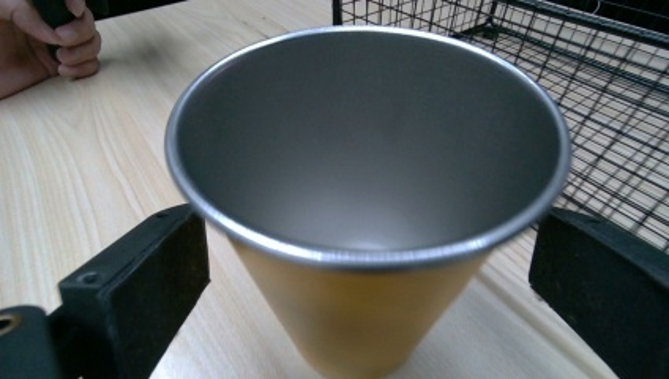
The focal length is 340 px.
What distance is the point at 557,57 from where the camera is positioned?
0.323 meters

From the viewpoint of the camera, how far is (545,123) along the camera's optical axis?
0.246 ft

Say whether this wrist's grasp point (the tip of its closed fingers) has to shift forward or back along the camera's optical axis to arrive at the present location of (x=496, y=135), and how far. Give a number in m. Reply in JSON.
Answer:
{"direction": "back", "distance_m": 0.019}

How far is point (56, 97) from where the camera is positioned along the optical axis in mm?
290

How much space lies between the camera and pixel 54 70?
309mm

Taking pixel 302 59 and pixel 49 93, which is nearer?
pixel 302 59

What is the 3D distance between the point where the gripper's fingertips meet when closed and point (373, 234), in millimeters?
42

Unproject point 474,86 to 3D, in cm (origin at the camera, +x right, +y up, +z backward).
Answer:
(4.1, 3.0, -9.8)

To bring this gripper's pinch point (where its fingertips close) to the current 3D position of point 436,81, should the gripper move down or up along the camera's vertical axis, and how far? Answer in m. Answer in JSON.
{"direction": "up", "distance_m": 0.043}

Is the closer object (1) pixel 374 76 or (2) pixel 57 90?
(1) pixel 374 76

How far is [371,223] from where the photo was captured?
0.149 meters

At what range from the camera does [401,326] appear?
78 millimetres

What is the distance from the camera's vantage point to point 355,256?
0.164ft

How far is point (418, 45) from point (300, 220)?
77 mm

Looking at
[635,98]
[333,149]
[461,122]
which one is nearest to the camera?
[461,122]

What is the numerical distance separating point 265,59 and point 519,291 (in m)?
0.155

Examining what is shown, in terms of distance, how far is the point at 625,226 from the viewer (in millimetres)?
188

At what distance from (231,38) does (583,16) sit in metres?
0.323

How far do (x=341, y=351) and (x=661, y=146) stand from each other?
0.272 metres

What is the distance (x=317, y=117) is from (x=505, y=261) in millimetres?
126

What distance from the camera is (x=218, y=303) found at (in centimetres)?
16.3

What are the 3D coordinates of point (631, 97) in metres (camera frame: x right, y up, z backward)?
(0.243, 0.076, -0.276)

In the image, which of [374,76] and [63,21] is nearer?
[374,76]

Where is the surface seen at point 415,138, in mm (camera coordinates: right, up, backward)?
(29, 18, -121)

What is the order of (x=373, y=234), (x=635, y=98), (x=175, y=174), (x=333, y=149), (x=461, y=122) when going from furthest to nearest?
(x=635, y=98) > (x=373, y=234) > (x=333, y=149) > (x=461, y=122) > (x=175, y=174)

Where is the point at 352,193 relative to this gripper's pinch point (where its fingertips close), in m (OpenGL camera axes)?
(-0.001, 0.007, -0.029)

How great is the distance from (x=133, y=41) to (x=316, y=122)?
345mm
